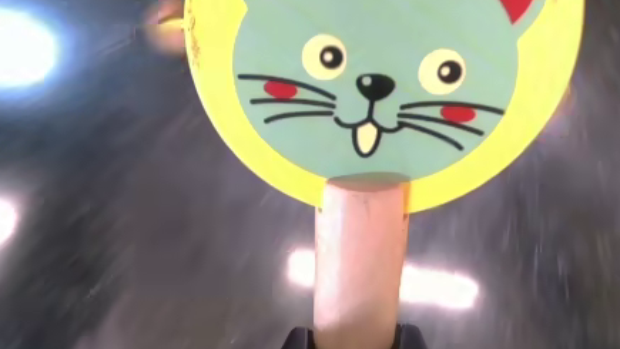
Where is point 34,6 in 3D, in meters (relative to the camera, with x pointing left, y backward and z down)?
(0.077, -0.133, -0.047)

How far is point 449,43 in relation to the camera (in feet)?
0.202

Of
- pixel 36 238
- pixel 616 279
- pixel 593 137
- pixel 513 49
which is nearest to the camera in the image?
pixel 513 49

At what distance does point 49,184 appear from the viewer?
0.166m

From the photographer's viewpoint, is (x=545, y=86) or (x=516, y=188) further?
(x=516, y=188)

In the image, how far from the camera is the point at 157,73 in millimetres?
138

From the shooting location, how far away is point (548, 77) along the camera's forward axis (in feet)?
0.206

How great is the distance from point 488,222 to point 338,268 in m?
0.088

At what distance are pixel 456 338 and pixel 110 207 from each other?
13.8 cm

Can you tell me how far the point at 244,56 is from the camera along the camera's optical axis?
0.219 feet

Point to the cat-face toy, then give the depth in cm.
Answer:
(382,69), 6.4 cm

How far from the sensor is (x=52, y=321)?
206 mm

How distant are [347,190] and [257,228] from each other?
96mm

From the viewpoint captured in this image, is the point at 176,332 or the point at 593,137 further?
the point at 176,332

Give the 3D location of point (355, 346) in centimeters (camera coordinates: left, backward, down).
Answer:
(-0.8, -8.0, 3.0)

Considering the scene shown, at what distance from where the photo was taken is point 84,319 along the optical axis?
0.202 m

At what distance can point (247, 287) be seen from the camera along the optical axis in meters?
0.177
